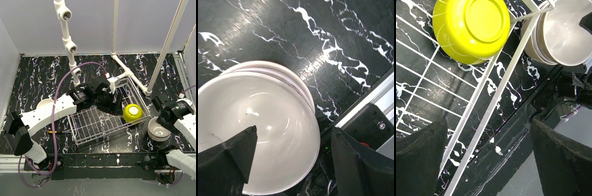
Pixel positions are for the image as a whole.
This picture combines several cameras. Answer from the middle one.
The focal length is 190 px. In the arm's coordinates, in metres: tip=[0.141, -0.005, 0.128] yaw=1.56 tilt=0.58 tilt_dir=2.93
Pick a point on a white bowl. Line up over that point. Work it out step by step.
White bowl: at (260, 102)
Where the gripper would land: (287, 110)
Gap right in the picture ~ -0.028 m
Gap up in the picture ~ 0.005 m
Picture right, in the arm's axes = (cos(yaw), sin(yaw)) = (cos(1.56), sin(1.56)) = (0.011, 1.000)
Picture up, in the arm's axes = (-sin(yaw), cos(yaw)) = (-1.000, 0.011)
Move = gap right * picture right + gap up * picture up = -0.028 * (0.011, 1.000) + 0.005 * (-1.000, 0.011) = (-0.005, -0.028) m
Goal = tip + move = (0.141, -0.005) + (-0.005, -0.028) = (0.136, -0.033) m
Distance to move = sqrt((-0.005)**2 + (-0.028)**2) = 0.028 m
Lined up to begin with (within 0.02 m)? 0.028 >= 0.02, so no
